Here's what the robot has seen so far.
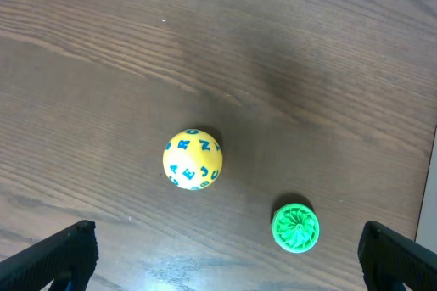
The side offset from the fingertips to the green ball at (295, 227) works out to 78 mm to the right.
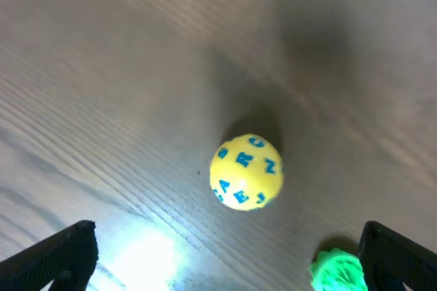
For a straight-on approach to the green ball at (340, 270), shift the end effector 107 mm to the right and 146 mm down.
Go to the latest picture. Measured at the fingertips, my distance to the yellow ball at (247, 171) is 124 mm.
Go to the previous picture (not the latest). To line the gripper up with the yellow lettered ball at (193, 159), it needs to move 31 mm to the left.
